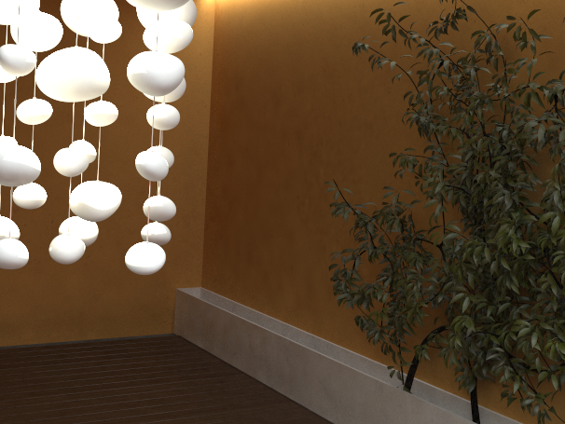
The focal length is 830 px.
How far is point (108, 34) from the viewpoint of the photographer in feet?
6.22

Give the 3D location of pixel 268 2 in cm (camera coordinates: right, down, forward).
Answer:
(-11, -165, 644)

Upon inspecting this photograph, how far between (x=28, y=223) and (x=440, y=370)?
11.4 ft

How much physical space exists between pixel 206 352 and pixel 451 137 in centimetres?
322

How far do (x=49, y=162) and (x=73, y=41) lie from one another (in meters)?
1.01

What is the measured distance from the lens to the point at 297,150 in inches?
240

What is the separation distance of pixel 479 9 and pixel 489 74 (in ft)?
1.21

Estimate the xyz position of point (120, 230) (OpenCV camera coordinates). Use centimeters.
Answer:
(-137, 16, 697)

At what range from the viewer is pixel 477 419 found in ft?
14.7

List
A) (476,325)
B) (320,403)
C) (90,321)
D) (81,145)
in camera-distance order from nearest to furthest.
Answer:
(81,145) < (476,325) < (320,403) < (90,321)

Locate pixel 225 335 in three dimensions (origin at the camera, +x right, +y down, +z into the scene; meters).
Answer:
(-0.45, 0.96, 6.53)

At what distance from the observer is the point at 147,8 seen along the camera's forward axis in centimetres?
163

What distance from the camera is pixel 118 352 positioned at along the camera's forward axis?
21.5 ft

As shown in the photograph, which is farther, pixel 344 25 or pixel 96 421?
pixel 344 25

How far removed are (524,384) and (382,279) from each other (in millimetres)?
964

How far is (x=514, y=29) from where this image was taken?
435 centimetres

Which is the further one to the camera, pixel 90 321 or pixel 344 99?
pixel 90 321

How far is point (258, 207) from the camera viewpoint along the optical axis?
21.6 ft

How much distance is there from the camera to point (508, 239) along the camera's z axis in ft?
12.4

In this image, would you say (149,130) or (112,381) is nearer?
(112,381)

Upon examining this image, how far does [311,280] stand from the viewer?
19.5 feet

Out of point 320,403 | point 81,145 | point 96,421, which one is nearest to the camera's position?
point 81,145

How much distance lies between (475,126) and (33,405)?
318cm
